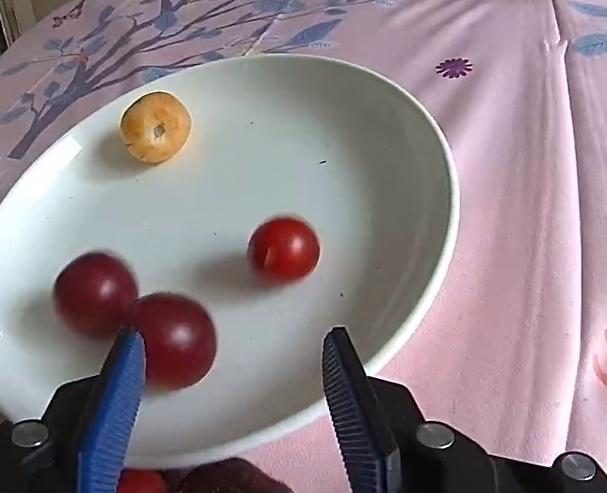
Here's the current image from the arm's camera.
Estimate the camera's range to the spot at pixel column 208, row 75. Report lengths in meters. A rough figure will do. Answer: 0.31
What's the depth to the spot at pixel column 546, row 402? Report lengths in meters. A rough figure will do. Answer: 0.17
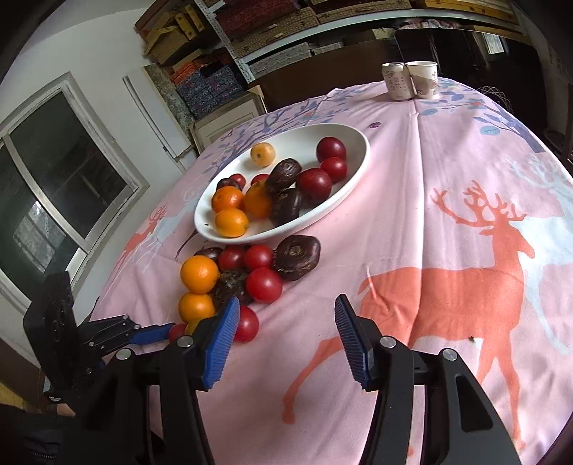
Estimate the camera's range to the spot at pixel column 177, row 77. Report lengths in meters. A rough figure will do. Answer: 1.19
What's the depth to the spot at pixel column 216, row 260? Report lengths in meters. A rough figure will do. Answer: 0.23
